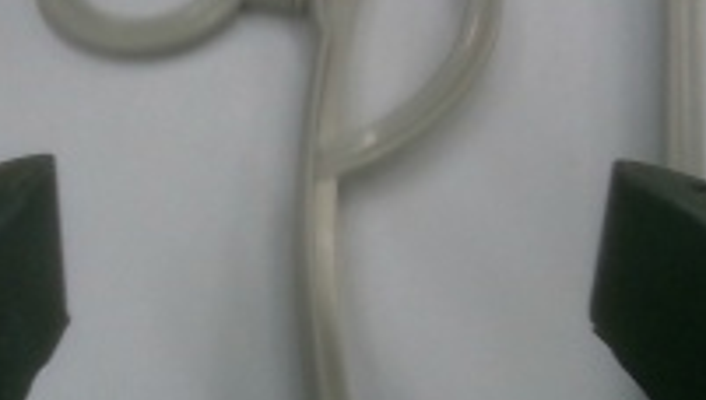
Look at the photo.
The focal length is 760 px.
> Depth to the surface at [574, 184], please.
0.203 meters
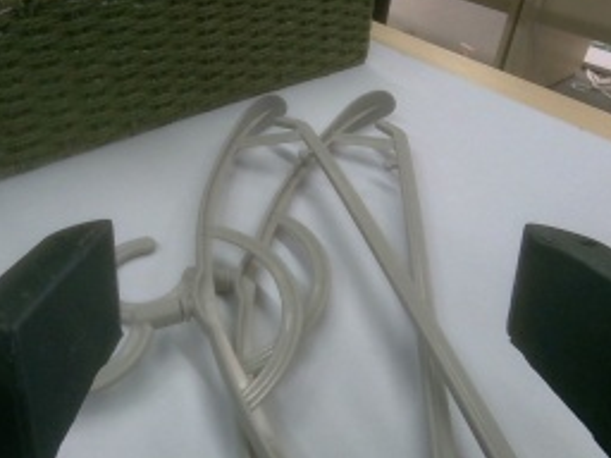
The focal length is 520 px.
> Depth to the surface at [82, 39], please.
0.338 meters
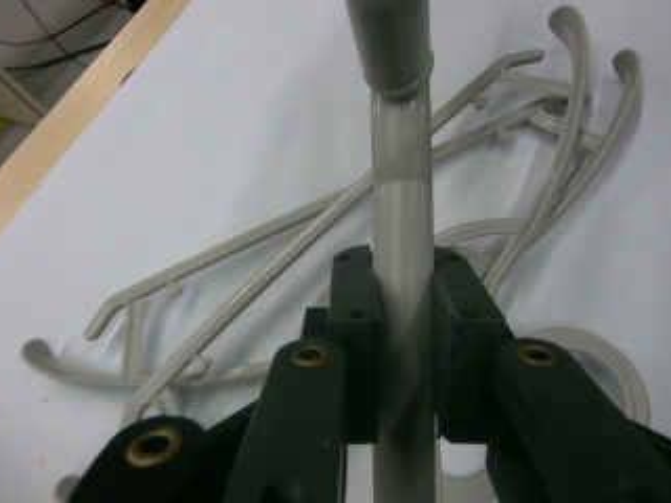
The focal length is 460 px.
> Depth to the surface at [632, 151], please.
0.264 meters
